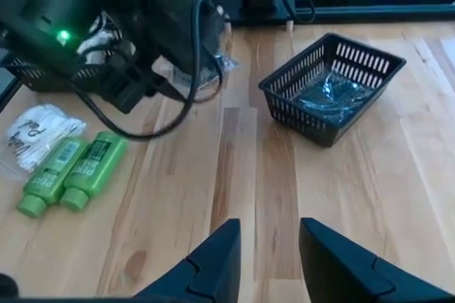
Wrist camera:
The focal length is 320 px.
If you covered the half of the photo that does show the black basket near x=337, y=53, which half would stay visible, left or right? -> Left.
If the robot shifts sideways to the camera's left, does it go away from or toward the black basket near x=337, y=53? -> Away from.
